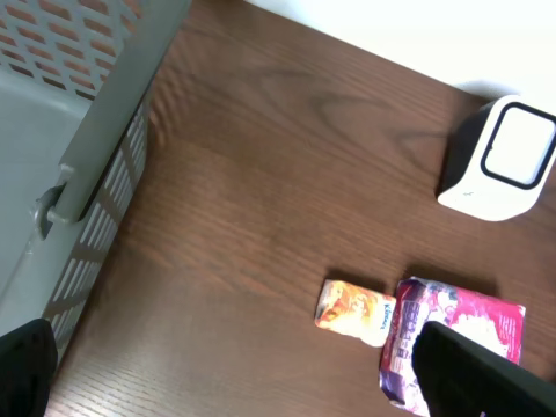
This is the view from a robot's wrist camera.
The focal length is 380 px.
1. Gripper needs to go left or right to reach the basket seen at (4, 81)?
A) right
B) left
B) left
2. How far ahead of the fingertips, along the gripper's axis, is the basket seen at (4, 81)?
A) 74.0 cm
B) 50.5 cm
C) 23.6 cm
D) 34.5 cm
D) 34.5 cm
